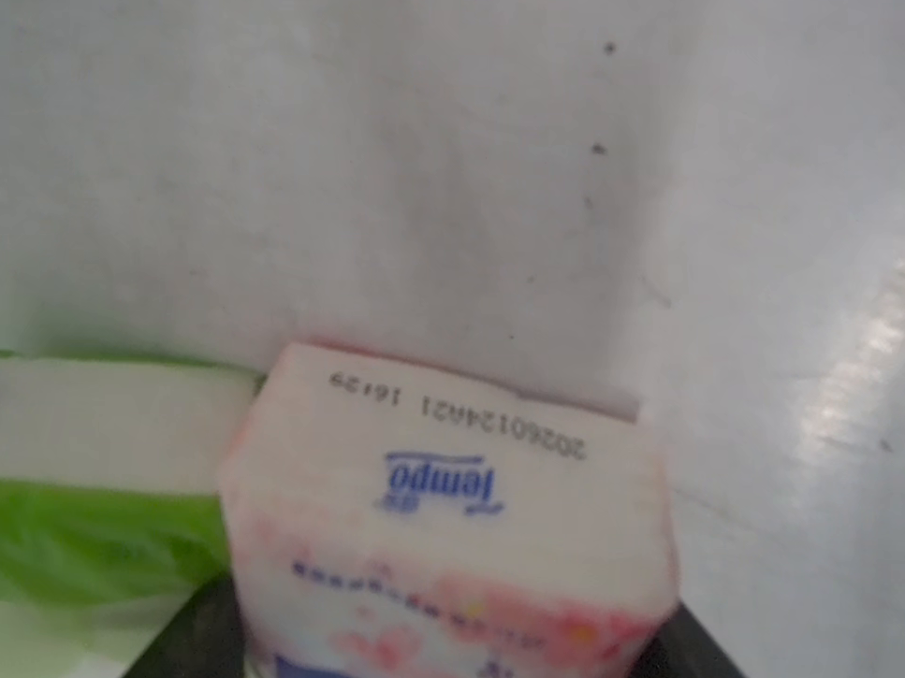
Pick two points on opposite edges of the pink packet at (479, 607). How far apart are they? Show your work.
True span ~ 5.1 cm
Opposite edges: (230, 544), (643, 649)
Span in pixels = sqrt((643 - 230)**2 + (649 - 544)**2) = 426 px
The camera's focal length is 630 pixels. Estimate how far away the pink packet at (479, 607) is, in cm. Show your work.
Depth = focal length * true span / span in pixels = 630 * 5.1 / 426 = 7.5 cm
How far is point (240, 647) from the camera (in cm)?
9.2
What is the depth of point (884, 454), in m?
0.082
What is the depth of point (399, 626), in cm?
7.9
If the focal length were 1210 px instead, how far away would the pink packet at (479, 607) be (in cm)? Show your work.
Depth = focal length * true span / span in pixels = 1210 * 5.1 / 426 = 14.5 cm
